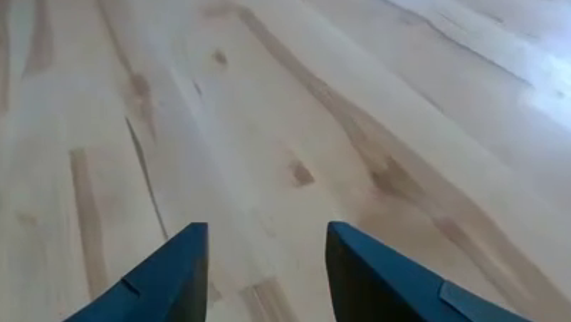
Input: The surface at [477, 77] or the surface at [278, 299], farther from camera? Answer in JSON.
Output: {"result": "surface at [477, 77]"}
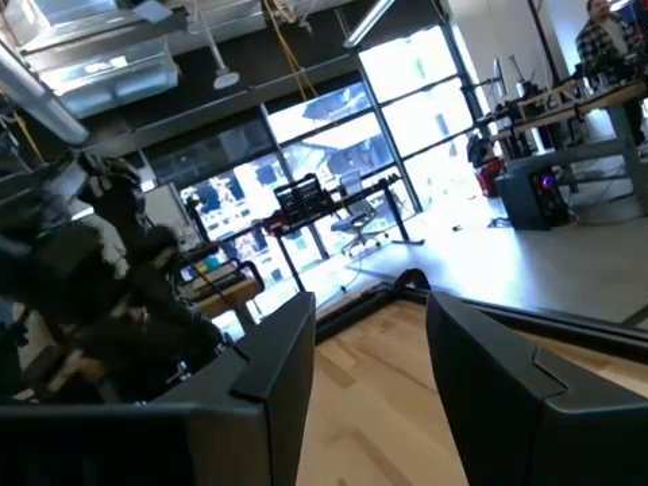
Input: The surface at [448, 185] or the surface at [528, 207], farther from camera? Answer in JSON.
Output: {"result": "surface at [448, 185]"}
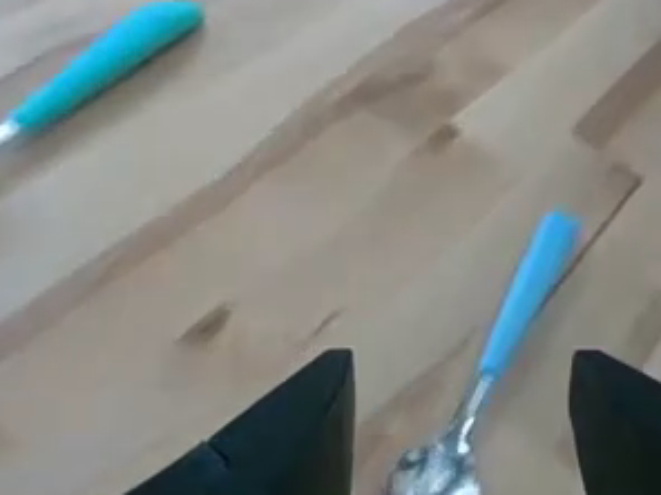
Input: The surface at [639, 90] or the surface at [302, 241], farther from camera? Answer in JSON.
Output: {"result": "surface at [639, 90]"}
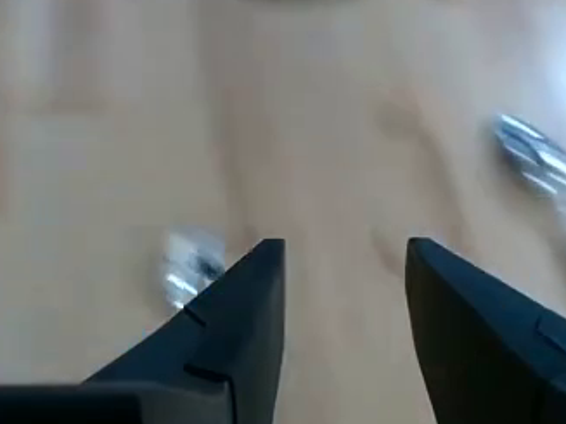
Input: The surface at [94, 303] or the surface at [463, 369], farther from camera? Answer in JSON.
Output: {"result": "surface at [94, 303]"}
